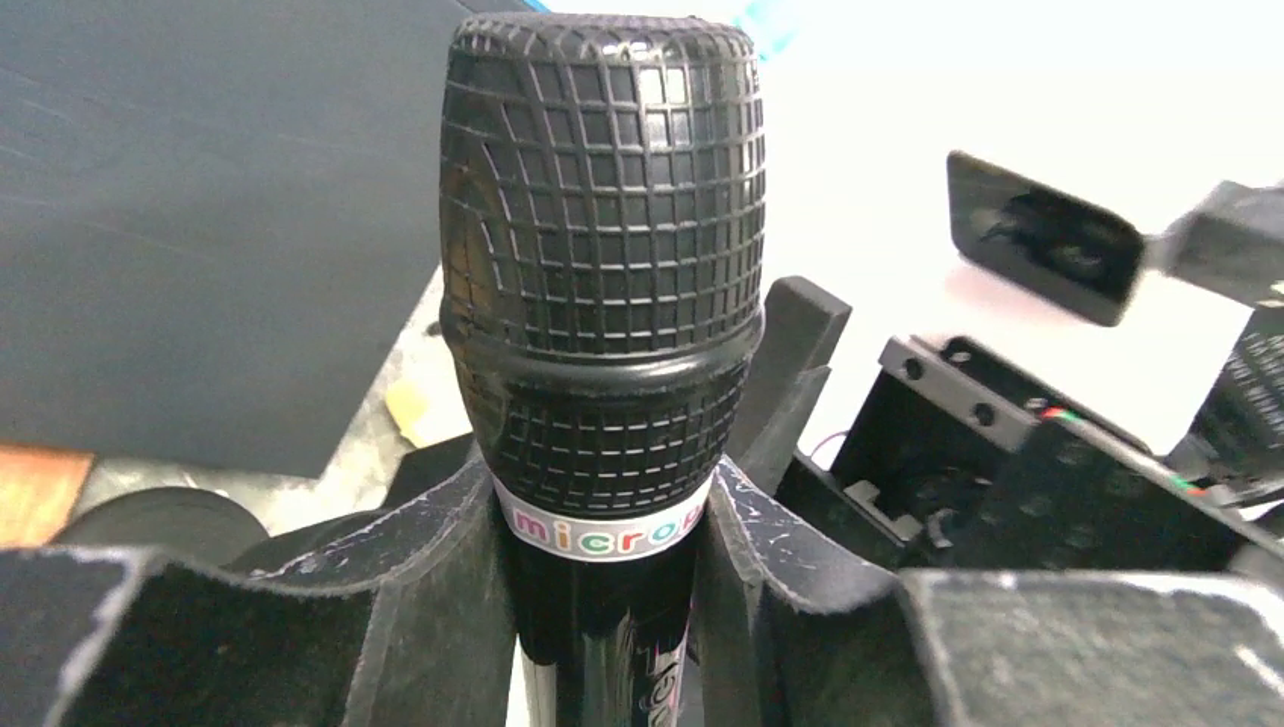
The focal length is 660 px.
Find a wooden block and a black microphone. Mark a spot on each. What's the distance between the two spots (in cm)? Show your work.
Wooden block: pixel (41, 473), depth ≈ 31.1 cm
Black microphone: pixel (603, 190), depth ≈ 6.6 cm
Offset across the image ≈ 29.2 cm
Depth offset = 31.1 − 6.6 = 24.5 cm
Distance = √(offset across the image² + depth offset²) = √(29.2² + 24.5²) = 38.1 cm
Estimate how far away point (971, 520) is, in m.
0.159
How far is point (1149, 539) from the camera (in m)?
0.128
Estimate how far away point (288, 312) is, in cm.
31.9
